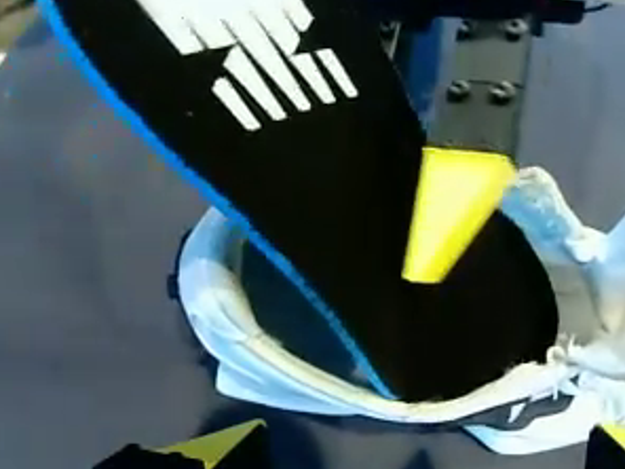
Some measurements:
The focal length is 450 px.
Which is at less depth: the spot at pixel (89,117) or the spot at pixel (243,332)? spot at pixel (243,332)
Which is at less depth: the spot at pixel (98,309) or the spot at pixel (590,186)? spot at pixel (98,309)
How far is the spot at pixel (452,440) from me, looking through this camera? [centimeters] 21.5
